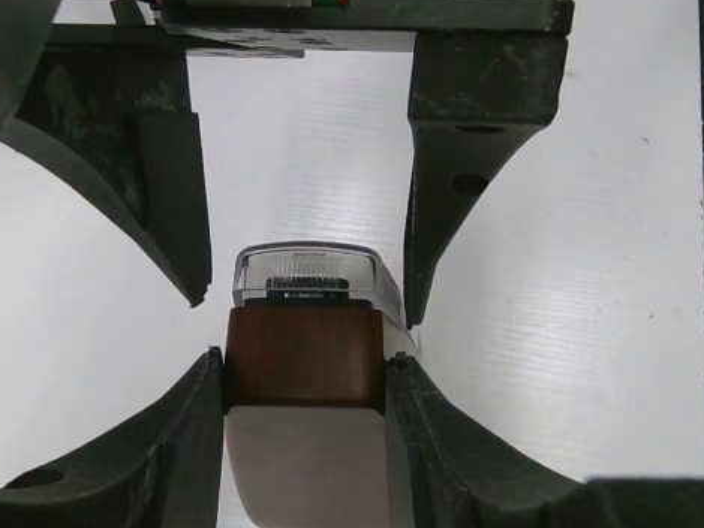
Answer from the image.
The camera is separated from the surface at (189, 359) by 338mm.
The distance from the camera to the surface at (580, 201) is 370mm.
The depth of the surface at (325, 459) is 158mm.
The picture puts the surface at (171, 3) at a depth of 95mm.
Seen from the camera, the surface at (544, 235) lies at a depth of 362mm.
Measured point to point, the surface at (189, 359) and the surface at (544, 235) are 226mm apart.
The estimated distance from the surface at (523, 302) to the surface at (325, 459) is 220mm.
